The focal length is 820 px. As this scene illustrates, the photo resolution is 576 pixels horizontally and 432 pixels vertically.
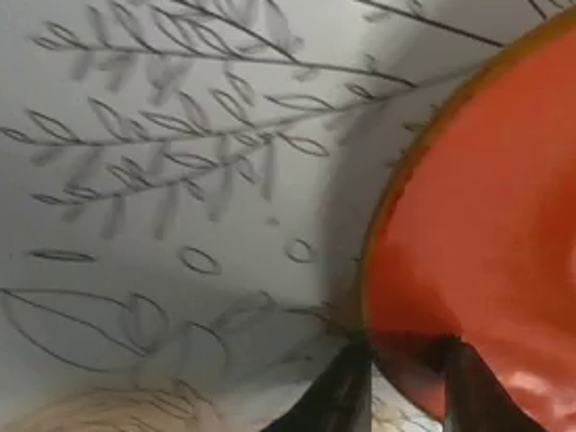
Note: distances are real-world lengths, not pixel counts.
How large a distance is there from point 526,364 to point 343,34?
79 mm

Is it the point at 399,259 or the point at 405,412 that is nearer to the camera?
the point at 399,259

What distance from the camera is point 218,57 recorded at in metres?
0.103

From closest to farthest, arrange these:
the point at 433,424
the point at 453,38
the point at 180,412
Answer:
1. the point at 453,38
2. the point at 180,412
3. the point at 433,424

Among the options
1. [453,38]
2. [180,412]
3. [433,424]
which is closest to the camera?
[453,38]

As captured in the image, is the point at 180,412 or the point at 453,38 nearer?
the point at 453,38

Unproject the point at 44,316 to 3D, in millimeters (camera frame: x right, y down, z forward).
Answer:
(-34, 14, 123)

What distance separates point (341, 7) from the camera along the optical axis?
4.06 inches

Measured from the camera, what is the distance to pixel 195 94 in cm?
10.6

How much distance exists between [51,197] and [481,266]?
0.066 metres

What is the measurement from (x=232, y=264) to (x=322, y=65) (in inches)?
1.36

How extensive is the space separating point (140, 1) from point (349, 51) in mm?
27

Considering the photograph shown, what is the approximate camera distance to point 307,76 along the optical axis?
10.8cm

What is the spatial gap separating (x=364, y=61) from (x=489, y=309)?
2.12 inches

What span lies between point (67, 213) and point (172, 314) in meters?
0.025

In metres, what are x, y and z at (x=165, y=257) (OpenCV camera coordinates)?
(-0.017, 0.006, 0.122)

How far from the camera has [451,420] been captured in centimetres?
10.9

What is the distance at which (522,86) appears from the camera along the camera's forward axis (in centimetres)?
11.2

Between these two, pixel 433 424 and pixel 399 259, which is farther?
pixel 433 424

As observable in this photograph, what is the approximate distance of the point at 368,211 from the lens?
0.126 metres

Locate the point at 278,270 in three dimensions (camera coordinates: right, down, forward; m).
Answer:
(-0.001, 0.009, 0.130)

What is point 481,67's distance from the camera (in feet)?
0.375

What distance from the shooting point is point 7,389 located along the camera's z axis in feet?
0.427
